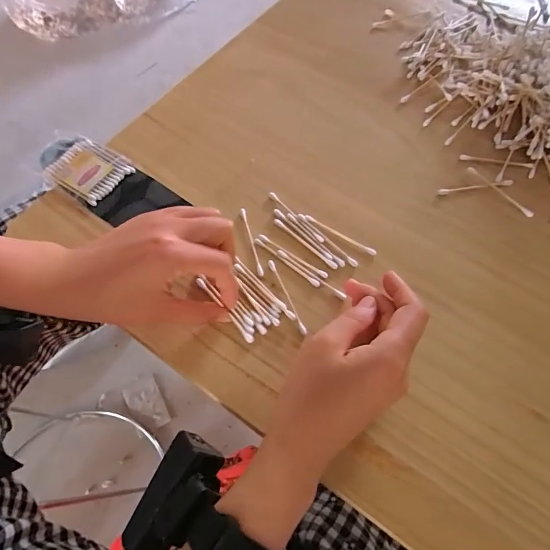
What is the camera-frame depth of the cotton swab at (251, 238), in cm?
34.6
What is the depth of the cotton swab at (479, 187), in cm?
36.6
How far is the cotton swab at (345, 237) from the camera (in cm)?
34.6
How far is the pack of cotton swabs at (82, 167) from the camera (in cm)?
39.1
